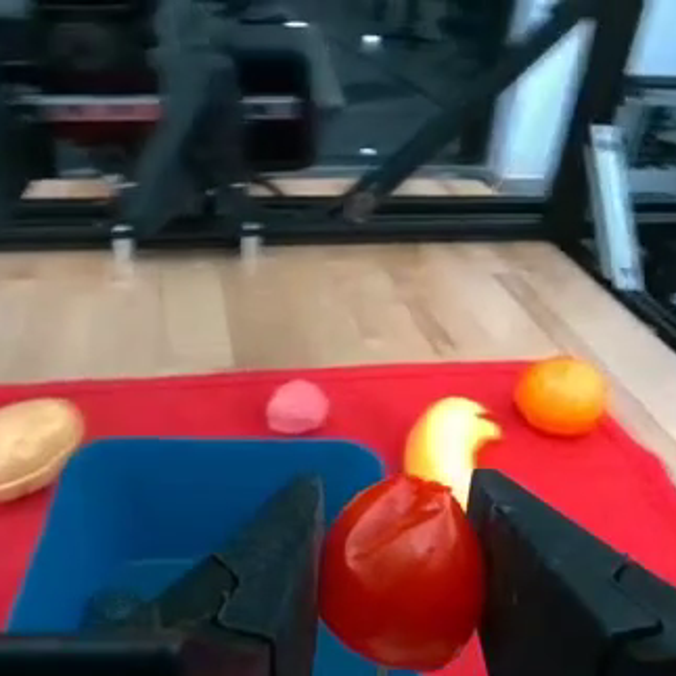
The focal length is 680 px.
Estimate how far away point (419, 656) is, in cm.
8.7
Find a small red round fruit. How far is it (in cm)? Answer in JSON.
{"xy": [402, 564], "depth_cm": 8.6}
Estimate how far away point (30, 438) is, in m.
0.325
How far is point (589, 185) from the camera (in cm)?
62.9
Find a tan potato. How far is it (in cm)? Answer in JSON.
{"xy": [21, 440], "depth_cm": 32.4}
